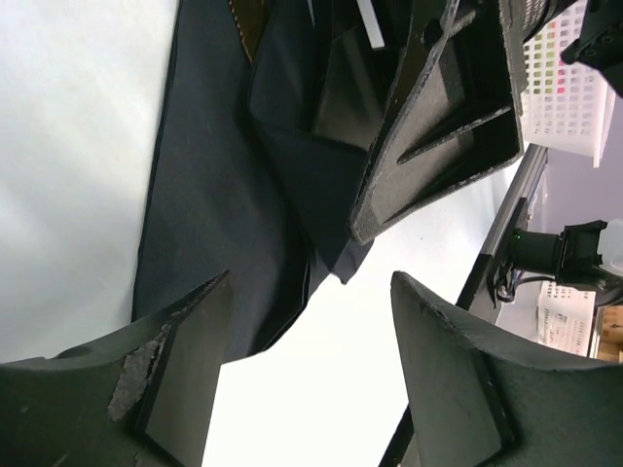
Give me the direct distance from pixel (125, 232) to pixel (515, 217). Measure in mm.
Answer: 587 millimeters
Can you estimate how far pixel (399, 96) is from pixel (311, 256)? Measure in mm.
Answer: 105 millimeters
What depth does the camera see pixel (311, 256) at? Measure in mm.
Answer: 220 millimeters
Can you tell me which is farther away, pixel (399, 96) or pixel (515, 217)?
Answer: Pixel (515, 217)
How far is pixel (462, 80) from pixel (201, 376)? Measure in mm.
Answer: 148 millimeters
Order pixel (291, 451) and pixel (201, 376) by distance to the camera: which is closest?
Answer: Pixel (201, 376)
